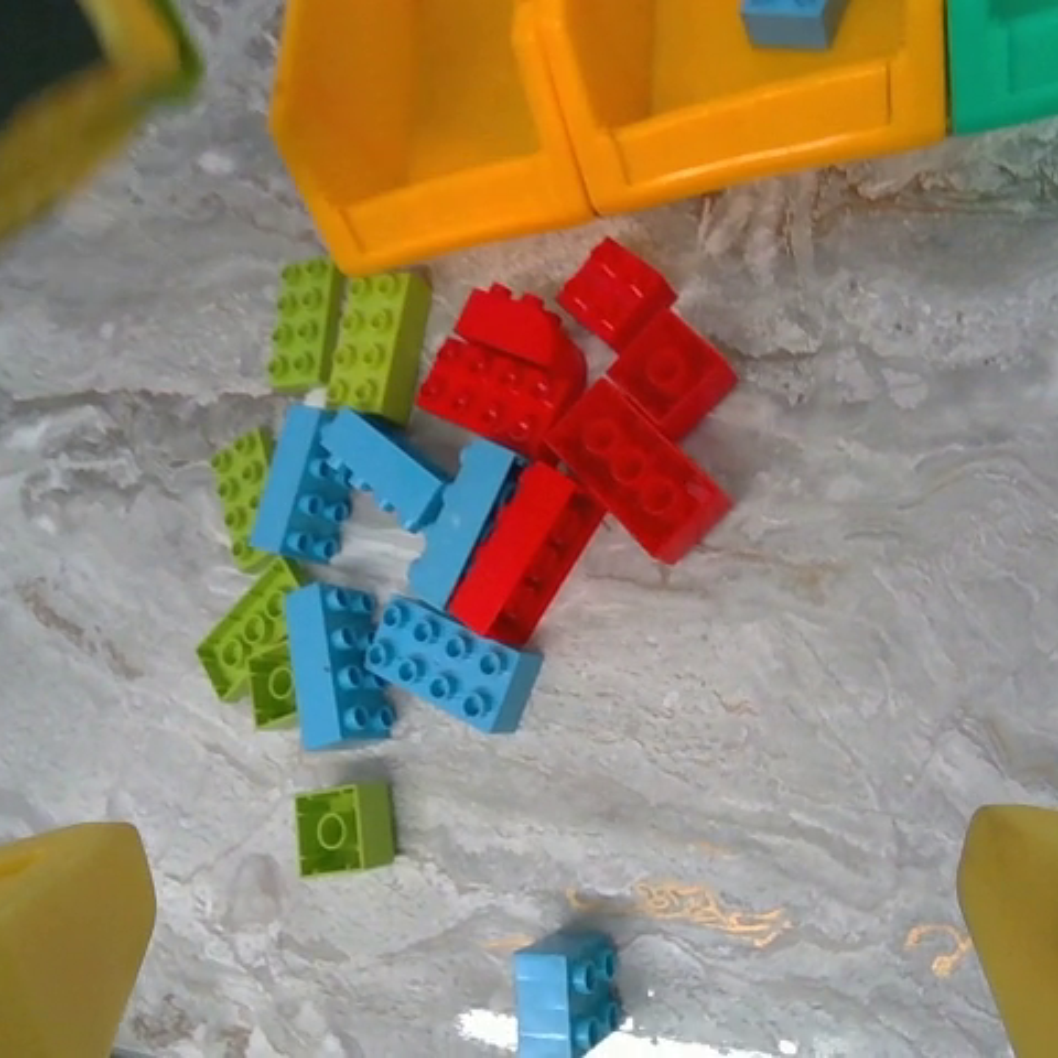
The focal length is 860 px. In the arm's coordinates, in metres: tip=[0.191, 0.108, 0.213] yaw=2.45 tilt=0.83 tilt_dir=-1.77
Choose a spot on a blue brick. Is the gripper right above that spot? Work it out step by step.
Blue brick: at (466, 673)
Where the gripper would land: (857, 790)
Gap right in the image ≈ -0.129 m
Gap up in the image ≈ 0.043 m
Image right, in the arm's axes = (cos(yaw), sin(yaw)) = (cos(2.45), sin(2.45)) = (-0.770, 0.638)
Image up, in the arm's axes = (-sin(yaw), cos(yaw)) = (-0.638, -0.770)
Move = gap right · image right + gap up · image up = -0.129 · (-0.770, 0.638) + 0.043 · (-0.638, -0.770) = (0.072, -0.115) m
Target = tip + move = (0.191, 0.108) + (0.072, -0.115) = (0.263, -0.007) m
Length of the move = √(0.072² + (-0.115)²) = 0.136 m
Lined up (within 0.02 m)? 0.136 ≥ 0.02, so no
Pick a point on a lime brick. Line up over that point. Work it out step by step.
Lime brick: at (389, 307)
Where the gripper would land: (857, 790)
Gap right in the image ≈ -0.166 m
Gap up in the image ≈ 0.202 m
Image right, in the arm's axes = (cos(yaw), sin(yaw)) = (cos(2.45), sin(2.45)) = (-0.770, 0.638)
Image up, in the arm's axes = (-sin(yaw), cos(yaw)) = (-0.638, -0.770)
Move = gap right · image right + gap up · image up = -0.166 · (-0.770, 0.638) + 0.202 · (-0.638, -0.770) = (-0.001, -0.261) m
Target = tip + move = (0.191, 0.108) + (-0.001, -0.261) = (0.190, -0.153) m
Length of the move = √((-0.001)² + (-0.261)²) = 0.261 m
Already lined up (within 0.02 m)? 0.261 ≥ 0.02, so no
